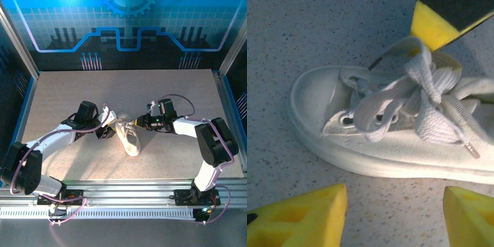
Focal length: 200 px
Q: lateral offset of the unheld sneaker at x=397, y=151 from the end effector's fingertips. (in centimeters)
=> 0.2cm right
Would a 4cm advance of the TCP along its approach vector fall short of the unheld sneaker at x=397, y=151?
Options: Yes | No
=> Yes
